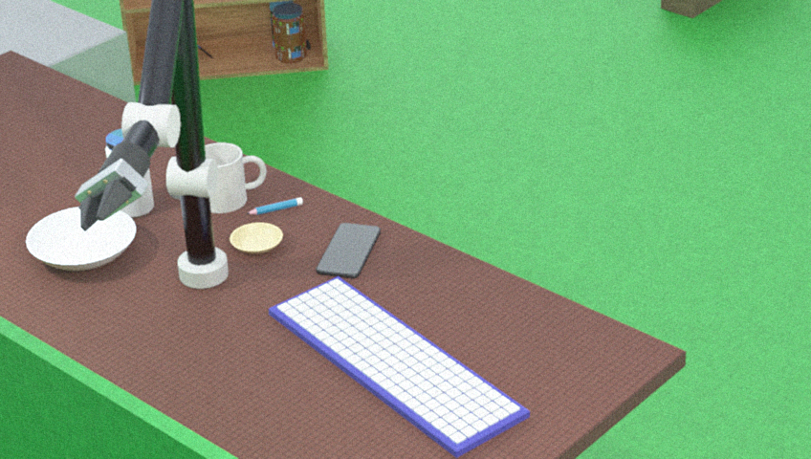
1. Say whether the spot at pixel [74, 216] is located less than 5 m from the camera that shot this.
Yes.
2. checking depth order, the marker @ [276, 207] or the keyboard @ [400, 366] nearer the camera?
The keyboard.
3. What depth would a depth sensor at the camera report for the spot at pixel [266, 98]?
4.5 m.
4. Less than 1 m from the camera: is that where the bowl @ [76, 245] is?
No.
